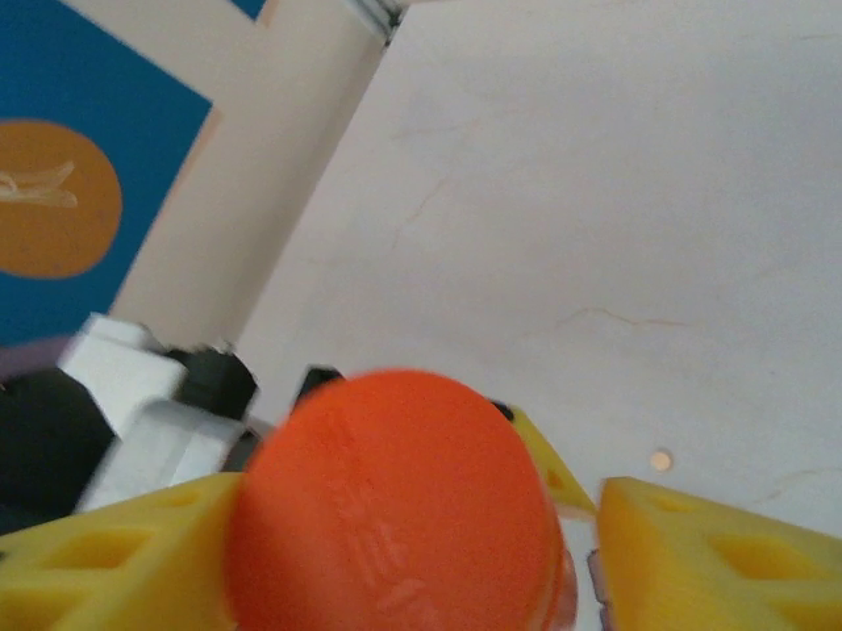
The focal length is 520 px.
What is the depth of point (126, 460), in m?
0.103
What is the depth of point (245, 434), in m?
0.111
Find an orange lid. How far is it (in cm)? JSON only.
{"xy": [392, 509], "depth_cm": 7.1}
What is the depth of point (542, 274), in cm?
40.9
